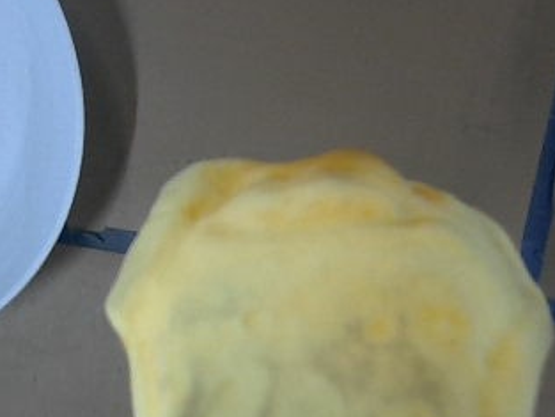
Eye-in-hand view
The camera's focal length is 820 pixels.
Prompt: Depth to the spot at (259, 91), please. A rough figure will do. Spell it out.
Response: thirty-three centimetres

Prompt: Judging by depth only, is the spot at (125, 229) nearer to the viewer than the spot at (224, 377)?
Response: no

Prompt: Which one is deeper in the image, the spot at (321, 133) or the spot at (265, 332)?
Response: the spot at (321, 133)

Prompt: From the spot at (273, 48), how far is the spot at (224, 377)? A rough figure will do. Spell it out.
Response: twenty-three centimetres

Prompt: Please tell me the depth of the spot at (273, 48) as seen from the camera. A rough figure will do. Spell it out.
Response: thirty-three centimetres

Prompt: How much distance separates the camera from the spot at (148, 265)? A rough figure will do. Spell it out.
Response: thirteen centimetres

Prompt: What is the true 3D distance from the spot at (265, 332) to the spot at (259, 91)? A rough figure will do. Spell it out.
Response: twenty-two centimetres

